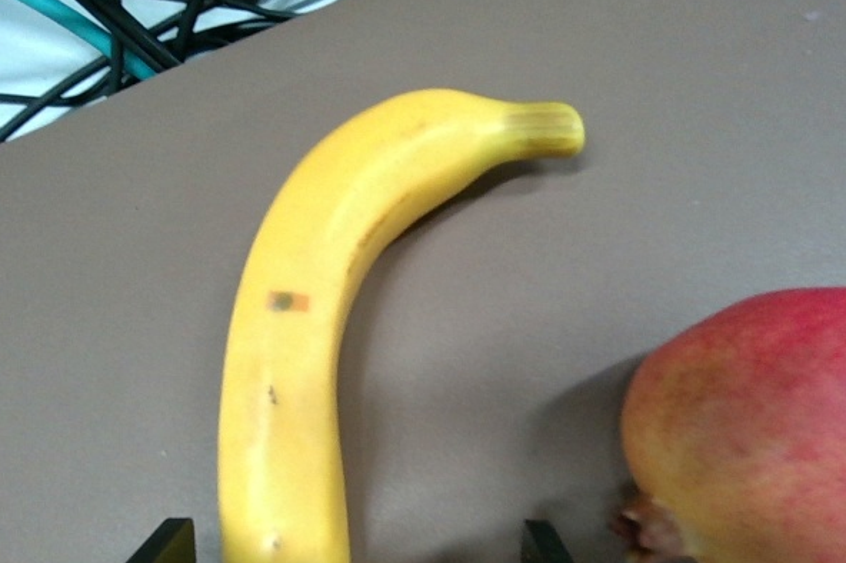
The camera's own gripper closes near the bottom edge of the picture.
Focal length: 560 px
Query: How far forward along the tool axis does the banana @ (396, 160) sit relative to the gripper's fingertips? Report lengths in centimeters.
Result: 1.4cm
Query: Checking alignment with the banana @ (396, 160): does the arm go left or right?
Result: right
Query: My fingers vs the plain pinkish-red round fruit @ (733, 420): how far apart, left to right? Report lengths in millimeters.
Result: 81mm to the right
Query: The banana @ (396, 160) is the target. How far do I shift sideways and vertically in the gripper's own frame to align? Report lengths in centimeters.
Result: 1.1cm to the right, then 11.6cm up
